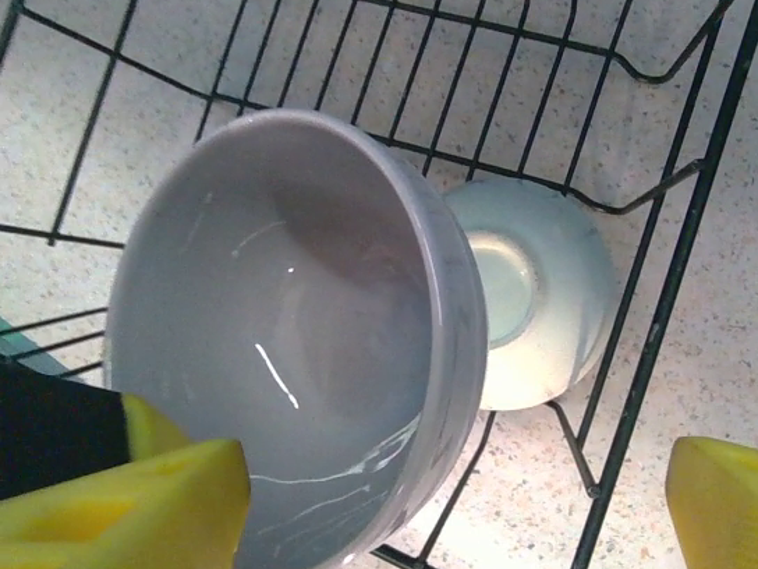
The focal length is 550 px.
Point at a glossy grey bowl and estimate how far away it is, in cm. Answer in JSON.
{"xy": [279, 342], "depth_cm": 18.3}
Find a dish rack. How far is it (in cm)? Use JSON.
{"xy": [680, 271], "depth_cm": 17.7}
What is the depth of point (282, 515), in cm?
14.7
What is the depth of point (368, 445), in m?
0.165
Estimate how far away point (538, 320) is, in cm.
21.8
